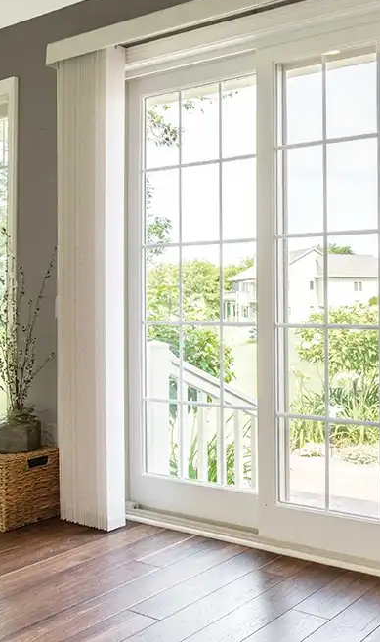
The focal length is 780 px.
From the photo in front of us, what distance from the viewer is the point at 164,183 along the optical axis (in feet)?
12.5

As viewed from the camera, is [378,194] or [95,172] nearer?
[378,194]

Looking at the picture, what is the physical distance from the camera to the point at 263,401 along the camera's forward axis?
337 cm

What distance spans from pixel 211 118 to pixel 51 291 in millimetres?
1247

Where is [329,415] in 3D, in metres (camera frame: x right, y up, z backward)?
(0.57, -0.38, -3.21)

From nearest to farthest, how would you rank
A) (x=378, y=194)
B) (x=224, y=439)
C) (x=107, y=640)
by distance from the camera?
(x=107, y=640) < (x=378, y=194) < (x=224, y=439)

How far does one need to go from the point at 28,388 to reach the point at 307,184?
1.91 meters

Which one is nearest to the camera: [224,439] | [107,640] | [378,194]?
[107,640]

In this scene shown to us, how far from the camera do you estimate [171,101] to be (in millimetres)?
3784

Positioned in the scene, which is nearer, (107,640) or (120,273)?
(107,640)

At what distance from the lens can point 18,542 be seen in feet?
11.7

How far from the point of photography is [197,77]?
3634mm

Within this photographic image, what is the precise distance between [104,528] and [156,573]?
24.9 inches

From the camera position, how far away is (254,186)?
3.52 metres

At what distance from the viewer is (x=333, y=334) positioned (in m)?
3.19

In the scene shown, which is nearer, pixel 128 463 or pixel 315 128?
pixel 315 128

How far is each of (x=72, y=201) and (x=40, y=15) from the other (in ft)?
3.60

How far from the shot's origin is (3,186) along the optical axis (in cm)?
463

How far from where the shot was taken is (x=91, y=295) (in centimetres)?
377

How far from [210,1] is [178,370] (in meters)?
1.70

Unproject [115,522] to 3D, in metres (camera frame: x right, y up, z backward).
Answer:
(-0.35, -0.94, -3.73)

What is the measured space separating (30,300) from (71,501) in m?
1.09

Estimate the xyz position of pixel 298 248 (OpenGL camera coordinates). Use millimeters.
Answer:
(458, 306, -3293)
